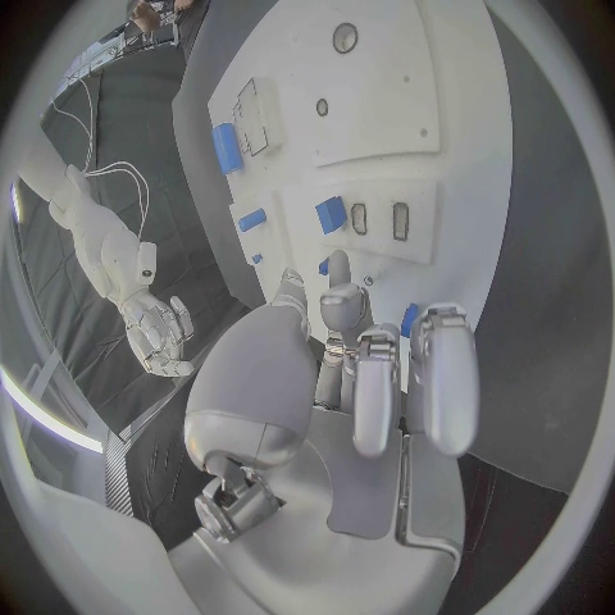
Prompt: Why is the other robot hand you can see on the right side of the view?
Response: It's on the left, not the right.

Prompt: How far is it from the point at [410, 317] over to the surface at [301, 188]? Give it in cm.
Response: roughly 15.4 cm

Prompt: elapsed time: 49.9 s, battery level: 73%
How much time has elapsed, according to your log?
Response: My log says 49.9 s have elapsed.

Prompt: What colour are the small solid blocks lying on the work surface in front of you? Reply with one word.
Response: Blue

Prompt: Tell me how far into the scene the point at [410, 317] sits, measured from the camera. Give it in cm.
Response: roughly 14.1 cm

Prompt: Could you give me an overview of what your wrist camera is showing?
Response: My metallic grey hand is reaching over a pale work surface with several blue pieces and flat panels with cut-out holes on it. Another robotic arm and hand is on the left, in front of dark fabric. The view is a wide fisheye one, with curved bright edges around it.

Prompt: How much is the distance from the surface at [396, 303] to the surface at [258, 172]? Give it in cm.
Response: roughly 22.4 cm

